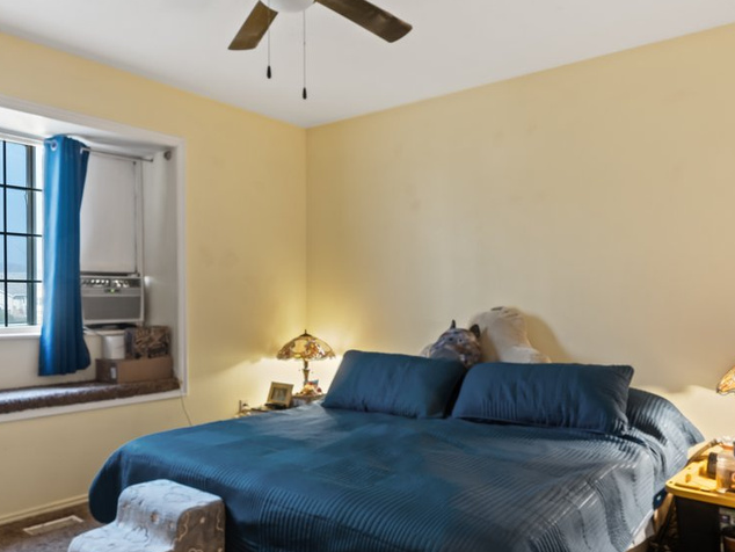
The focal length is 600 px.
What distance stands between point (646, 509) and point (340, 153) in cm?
333

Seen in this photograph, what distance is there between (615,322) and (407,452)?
5.43 ft

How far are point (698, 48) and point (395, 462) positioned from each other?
2.68 meters

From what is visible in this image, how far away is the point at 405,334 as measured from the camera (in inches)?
172

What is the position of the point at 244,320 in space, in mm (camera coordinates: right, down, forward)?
(-936, 344, 4477)

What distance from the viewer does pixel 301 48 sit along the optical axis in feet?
11.2

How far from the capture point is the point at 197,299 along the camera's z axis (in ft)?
13.7

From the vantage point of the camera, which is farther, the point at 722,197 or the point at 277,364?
the point at 277,364

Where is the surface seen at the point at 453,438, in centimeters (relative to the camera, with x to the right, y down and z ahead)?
(39, 76, 275)

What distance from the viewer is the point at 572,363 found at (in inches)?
132

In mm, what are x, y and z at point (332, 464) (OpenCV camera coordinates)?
(-142, 747, 2328)

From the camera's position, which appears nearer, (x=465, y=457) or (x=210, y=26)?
(x=465, y=457)

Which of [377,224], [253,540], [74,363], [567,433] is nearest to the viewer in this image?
[253,540]

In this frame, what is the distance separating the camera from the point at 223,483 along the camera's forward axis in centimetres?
226

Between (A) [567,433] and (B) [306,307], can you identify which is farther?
(B) [306,307]

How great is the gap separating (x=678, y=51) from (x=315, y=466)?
2888 millimetres

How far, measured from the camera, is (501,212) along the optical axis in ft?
13.0

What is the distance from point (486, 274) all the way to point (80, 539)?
2.78 m

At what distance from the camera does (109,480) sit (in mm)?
2701

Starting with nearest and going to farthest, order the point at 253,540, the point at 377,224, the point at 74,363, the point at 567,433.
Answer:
the point at 253,540
the point at 567,433
the point at 74,363
the point at 377,224

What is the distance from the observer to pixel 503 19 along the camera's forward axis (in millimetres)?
3127

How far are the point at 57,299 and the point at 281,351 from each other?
61.3 inches

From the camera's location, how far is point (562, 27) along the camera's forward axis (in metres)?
3.23
